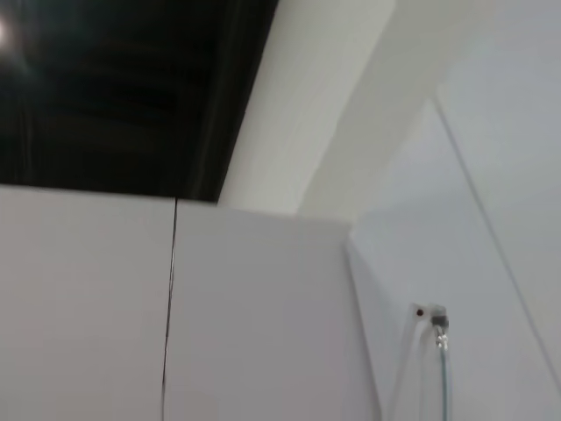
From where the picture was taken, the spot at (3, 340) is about 0.774 meters away.
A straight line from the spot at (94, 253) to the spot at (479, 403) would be 0.631 meters long.
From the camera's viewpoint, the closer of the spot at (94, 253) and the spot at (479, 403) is the spot at (479, 403).
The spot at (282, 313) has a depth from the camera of 0.927 meters.
